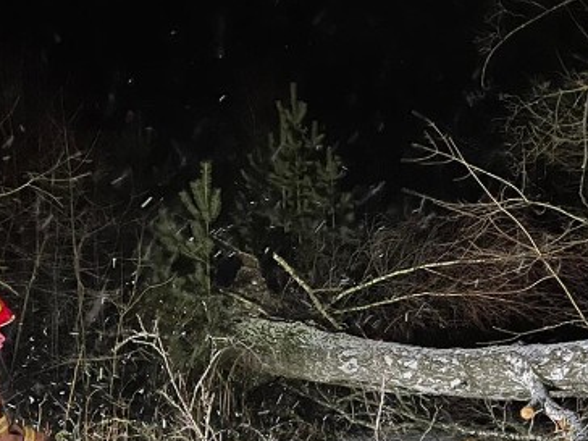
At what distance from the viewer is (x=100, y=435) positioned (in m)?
8.16

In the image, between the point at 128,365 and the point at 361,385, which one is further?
the point at 128,365

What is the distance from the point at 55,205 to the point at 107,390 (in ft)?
23.7

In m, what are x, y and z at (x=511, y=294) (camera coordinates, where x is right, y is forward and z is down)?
(2.28, 9.76, 0.79)

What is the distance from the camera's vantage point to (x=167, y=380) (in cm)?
956

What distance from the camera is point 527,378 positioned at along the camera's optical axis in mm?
7340

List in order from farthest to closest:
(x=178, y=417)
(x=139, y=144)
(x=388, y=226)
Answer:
1. (x=139, y=144)
2. (x=388, y=226)
3. (x=178, y=417)

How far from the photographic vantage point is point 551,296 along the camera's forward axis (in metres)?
10.8

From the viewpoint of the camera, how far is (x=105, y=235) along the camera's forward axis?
58.0 ft

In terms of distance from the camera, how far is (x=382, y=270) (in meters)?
10.1

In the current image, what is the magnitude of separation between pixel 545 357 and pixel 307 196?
174 inches

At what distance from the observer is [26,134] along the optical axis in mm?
19381

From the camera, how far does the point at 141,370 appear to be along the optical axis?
1039 centimetres

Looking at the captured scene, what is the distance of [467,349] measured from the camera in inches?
309

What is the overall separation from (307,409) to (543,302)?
3.62 m

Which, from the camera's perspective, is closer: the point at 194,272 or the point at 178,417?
the point at 178,417

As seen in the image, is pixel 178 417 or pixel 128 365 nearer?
pixel 178 417

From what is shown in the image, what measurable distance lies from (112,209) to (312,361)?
11.1 m

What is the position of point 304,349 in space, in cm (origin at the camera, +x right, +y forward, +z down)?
(10, 877, 123)

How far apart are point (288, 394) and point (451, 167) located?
1530 cm

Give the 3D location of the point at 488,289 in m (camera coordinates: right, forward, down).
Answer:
(2.01, 9.61, 0.72)

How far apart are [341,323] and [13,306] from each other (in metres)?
6.86

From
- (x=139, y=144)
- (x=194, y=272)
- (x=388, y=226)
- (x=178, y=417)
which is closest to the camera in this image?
(x=178, y=417)
